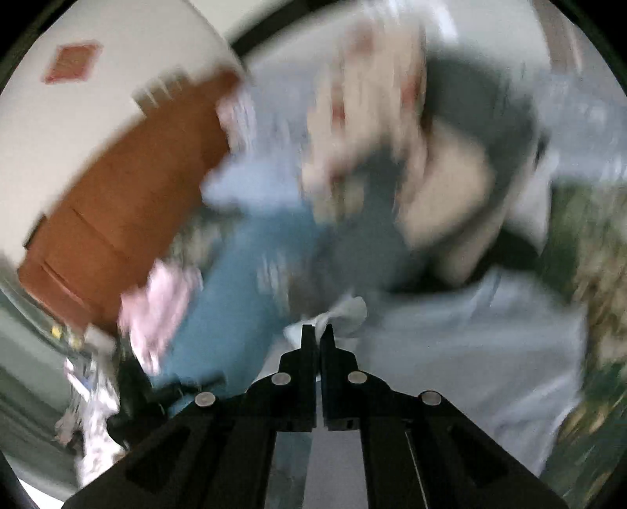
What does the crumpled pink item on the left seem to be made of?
It seems to be made of soft cloth.
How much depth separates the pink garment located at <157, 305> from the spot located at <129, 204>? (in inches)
12.3 inches
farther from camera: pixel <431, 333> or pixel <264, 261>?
Pixel <264, 261>
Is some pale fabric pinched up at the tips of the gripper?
Yes, a bit of pale fabric is bunched up at the gripper's tips.
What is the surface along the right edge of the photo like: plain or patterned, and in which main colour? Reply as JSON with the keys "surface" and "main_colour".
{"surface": "patterned", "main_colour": "green"}
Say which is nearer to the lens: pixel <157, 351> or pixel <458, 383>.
Pixel <458, 383>
